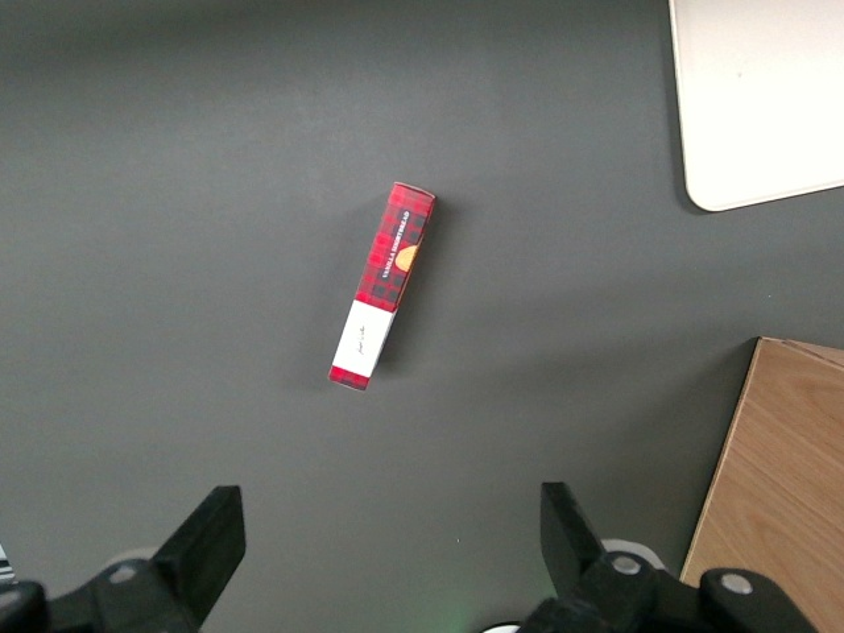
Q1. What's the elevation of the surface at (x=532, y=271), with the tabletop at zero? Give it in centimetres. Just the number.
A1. 0.0

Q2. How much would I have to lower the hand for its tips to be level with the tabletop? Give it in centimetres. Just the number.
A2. 44.7

